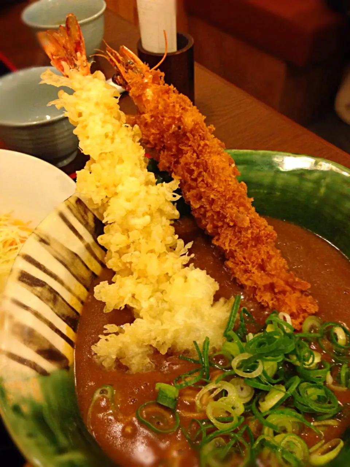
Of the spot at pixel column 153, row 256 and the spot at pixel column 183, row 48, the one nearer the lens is the spot at pixel column 153, row 256.
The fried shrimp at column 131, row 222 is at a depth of 0.334 m.
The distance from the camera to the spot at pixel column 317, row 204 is 0.355 m.
